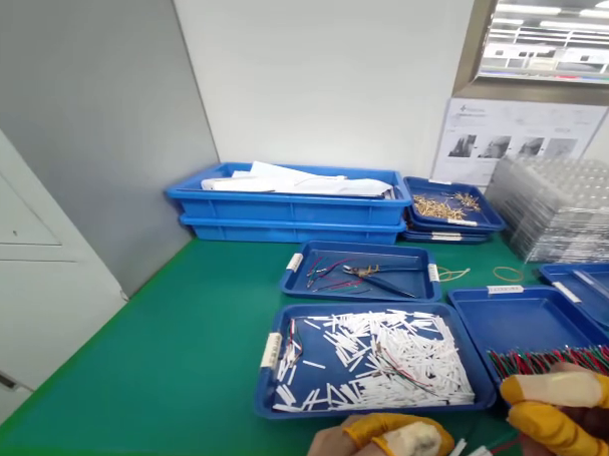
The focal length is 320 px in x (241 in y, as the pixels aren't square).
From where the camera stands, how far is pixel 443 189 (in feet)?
2.140

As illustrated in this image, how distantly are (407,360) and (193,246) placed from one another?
1.397 feet

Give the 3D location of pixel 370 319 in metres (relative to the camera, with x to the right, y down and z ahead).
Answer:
(0.080, 0.150, 0.370)

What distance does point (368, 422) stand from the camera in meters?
0.153

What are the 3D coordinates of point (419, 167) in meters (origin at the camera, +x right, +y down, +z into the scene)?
(0.250, -0.175, 0.681)

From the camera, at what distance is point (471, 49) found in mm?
533

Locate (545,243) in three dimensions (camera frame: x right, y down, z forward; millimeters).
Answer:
(385, 28, 445)

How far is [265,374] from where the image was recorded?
0.291m

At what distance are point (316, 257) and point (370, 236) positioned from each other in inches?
4.11

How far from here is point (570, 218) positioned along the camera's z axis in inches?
16.42

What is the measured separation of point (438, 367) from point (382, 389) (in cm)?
6.8

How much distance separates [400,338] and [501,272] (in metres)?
0.253

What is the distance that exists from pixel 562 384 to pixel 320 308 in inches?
11.65

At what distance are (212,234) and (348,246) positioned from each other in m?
0.232

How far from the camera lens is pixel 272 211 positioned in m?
0.526

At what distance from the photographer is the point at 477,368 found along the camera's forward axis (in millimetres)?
272

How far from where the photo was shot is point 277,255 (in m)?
0.513

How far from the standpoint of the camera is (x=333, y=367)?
0.309m
